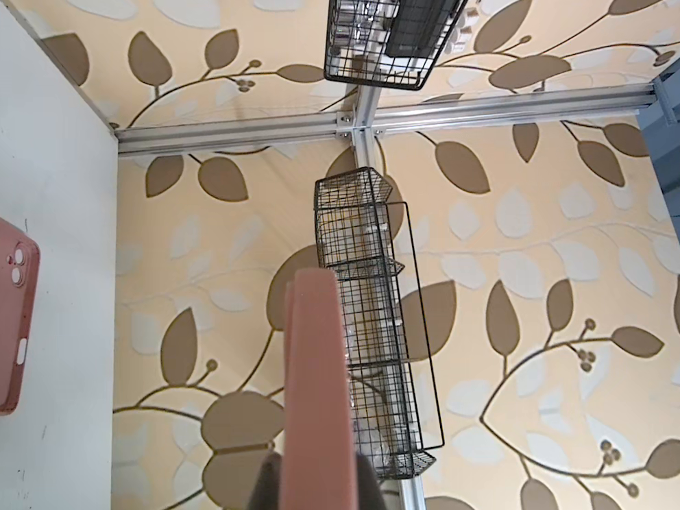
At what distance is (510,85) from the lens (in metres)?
0.784

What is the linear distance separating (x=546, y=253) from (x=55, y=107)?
0.754 meters

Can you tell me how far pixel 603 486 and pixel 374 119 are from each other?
0.635 m

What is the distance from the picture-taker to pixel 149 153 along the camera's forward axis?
772 mm

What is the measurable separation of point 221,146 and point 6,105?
15.21 inches

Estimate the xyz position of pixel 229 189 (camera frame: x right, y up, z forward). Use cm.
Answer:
(-19.3, 10.8, 78.1)

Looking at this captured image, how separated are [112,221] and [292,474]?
2.260 ft

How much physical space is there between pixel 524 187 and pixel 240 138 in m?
0.504

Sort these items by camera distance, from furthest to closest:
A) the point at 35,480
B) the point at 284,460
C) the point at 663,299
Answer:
1. the point at 663,299
2. the point at 35,480
3. the point at 284,460

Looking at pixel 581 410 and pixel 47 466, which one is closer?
pixel 47 466

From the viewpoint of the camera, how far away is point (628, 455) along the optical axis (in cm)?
73.2

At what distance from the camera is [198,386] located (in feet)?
2.323

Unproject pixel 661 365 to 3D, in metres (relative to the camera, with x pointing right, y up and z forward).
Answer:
(0.508, -0.160, 0.768)

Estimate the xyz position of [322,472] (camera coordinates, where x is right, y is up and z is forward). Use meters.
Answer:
(-0.003, -0.029, 0.069)

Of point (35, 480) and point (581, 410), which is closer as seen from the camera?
point (35, 480)

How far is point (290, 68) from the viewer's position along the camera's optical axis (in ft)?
2.136

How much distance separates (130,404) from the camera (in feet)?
2.276

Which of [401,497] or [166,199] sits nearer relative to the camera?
[401,497]

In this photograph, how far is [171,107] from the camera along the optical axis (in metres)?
0.702

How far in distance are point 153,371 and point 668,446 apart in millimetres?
789

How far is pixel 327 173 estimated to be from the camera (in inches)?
31.49

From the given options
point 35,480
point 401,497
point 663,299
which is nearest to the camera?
point 35,480

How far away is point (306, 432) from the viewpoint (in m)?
0.074
